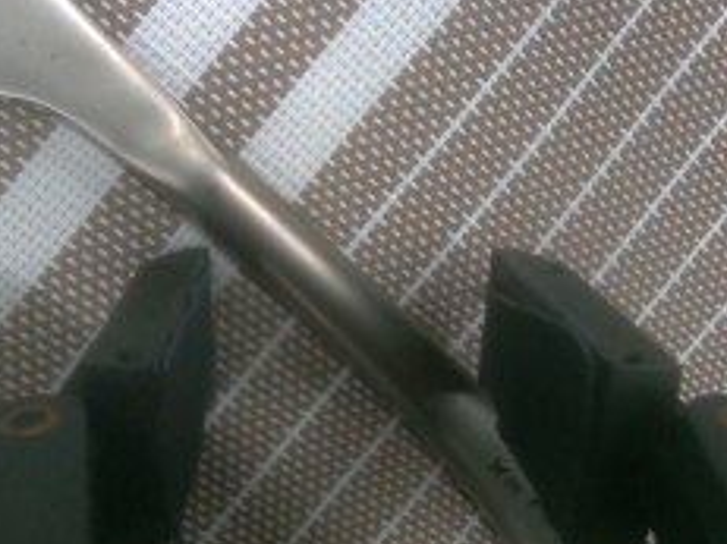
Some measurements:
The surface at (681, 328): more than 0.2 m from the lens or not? No
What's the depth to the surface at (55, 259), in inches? Approximately 4.0 in
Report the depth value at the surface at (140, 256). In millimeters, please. Approximately 106 mm
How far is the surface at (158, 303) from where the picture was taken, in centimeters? Approximately 7.5 cm
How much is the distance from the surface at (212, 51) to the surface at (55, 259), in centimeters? Approximately 4.0 cm
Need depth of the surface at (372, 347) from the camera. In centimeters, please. Approximately 11.3 cm
